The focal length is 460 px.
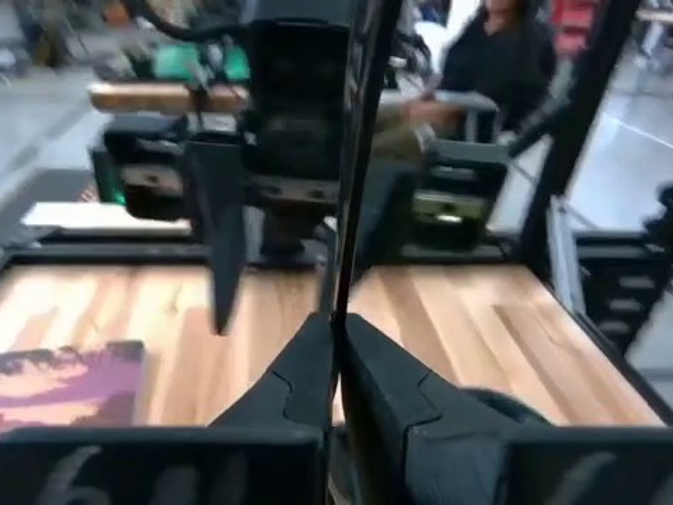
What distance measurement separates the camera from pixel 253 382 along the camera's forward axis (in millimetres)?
454

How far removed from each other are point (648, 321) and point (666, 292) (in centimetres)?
5.6

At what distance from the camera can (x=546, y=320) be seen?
589mm

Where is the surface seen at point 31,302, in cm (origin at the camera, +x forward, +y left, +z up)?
(51.5, 36.9, -6.0)

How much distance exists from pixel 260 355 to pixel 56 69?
5.708 metres

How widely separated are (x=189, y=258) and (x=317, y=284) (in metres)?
0.182

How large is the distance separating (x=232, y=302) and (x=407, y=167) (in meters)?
0.091

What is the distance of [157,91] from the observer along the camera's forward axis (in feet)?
4.762

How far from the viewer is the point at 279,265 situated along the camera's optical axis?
2.037 feet

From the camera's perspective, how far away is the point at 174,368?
45.7 cm

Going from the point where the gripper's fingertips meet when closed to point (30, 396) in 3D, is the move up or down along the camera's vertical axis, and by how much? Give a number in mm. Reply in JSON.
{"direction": "down", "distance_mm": 116}

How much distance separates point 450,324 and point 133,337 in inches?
14.60

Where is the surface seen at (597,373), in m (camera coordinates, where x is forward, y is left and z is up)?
(0.517, -0.284, -0.133)

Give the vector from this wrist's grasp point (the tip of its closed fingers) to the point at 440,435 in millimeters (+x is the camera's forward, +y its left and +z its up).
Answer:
(-55, -12, -2)

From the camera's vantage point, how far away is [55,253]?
582mm

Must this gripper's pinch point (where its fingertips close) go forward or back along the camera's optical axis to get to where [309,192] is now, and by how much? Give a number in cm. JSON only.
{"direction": "forward", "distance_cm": 10.5}

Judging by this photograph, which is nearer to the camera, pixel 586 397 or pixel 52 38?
pixel 586 397

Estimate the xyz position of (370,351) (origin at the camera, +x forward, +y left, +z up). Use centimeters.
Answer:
(8.3, -0.6, -1.8)

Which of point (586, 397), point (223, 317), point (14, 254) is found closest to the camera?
point (223, 317)

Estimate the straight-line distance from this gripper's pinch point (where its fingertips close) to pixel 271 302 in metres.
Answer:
0.463

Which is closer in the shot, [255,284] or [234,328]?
[234,328]

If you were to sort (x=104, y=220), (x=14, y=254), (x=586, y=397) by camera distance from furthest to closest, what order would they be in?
(x=104, y=220)
(x=14, y=254)
(x=586, y=397)

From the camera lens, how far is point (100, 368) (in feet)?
1.429

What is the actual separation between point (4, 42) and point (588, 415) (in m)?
5.950

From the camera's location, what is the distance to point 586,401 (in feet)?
1.572

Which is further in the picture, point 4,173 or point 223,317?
point 4,173

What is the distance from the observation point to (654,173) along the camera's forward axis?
3.426 metres
